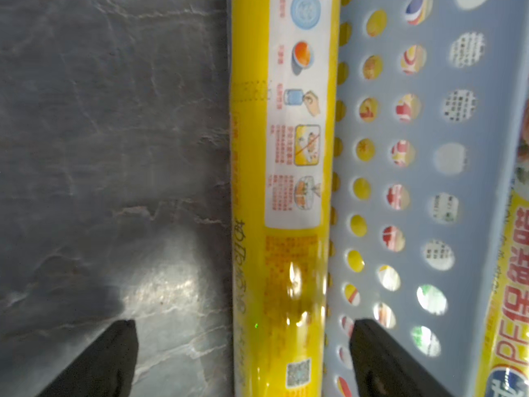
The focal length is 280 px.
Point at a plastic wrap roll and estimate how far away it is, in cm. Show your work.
Location: (280, 233)
Endpoints: (231, 180), (331, 181)
Size in the image = √((331 - 231)² + (181 - 180)²) = 100 px
Physical size ≈ 3.5 cm
Distance = focal length × physical size / size in the image = 280 × 3.5 / 100 = 9.8 cm
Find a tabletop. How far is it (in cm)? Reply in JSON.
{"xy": [12, 148], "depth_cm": 8.1}
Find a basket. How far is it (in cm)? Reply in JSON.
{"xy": [428, 131], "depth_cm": 8.8}
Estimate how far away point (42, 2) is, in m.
0.080
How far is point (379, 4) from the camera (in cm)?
10.0
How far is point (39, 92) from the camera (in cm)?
8.2
